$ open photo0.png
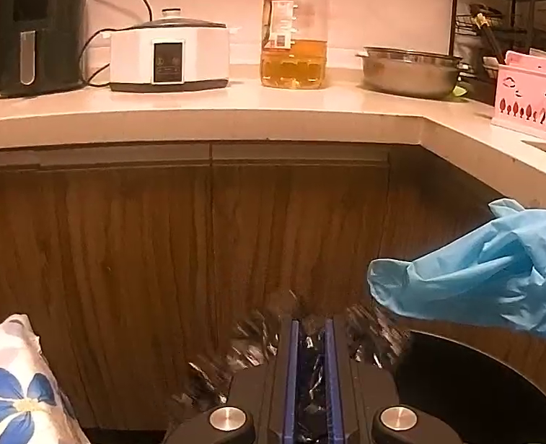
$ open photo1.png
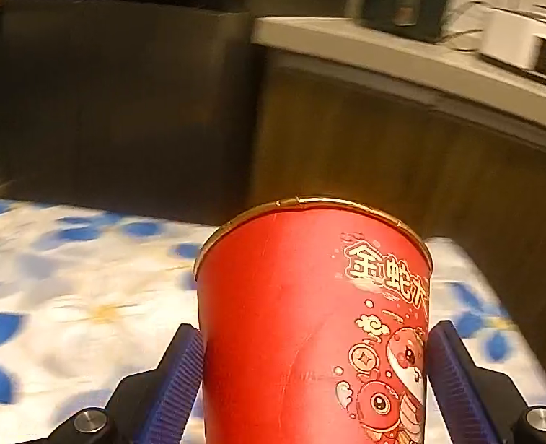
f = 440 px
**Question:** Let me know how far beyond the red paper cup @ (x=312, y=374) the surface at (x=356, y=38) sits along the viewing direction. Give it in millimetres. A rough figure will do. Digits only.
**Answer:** 617

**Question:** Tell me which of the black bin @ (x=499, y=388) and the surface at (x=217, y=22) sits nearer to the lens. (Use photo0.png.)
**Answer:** black bin @ (x=499, y=388)

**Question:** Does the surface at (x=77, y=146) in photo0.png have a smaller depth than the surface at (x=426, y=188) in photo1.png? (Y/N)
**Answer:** Y

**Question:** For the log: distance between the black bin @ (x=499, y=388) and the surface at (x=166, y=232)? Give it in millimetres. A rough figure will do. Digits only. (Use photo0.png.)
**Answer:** 582

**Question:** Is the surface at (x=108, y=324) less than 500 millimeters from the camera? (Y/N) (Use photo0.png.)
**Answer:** N

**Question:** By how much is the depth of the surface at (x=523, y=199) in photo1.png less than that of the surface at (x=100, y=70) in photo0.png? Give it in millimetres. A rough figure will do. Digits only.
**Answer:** 333

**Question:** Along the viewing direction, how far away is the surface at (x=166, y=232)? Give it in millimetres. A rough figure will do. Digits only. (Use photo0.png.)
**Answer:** 726

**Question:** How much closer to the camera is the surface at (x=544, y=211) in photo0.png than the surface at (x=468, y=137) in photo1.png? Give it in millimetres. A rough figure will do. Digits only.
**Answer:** 589

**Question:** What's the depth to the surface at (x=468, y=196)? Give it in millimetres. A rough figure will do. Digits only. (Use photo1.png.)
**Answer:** 753

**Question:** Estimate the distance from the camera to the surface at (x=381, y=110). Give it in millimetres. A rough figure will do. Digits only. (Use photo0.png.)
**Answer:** 727

